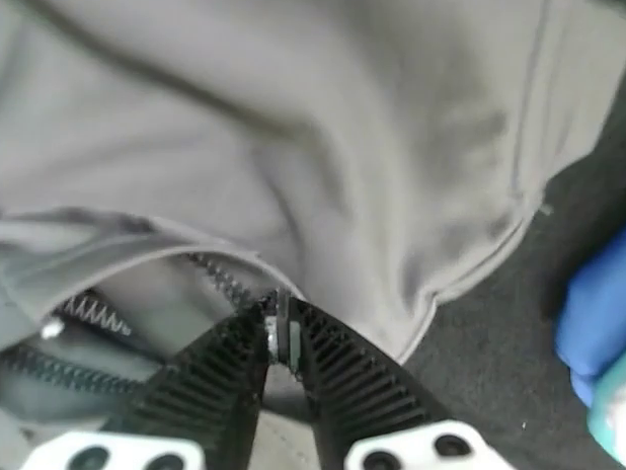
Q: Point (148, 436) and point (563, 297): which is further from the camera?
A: point (563, 297)
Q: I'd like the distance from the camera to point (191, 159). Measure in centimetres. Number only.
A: 13.1
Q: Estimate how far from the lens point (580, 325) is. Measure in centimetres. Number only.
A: 14.1
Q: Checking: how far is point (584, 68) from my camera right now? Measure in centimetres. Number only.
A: 12.4
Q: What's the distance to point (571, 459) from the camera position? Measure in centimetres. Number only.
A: 17.0
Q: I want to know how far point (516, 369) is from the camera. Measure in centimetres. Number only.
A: 15.8
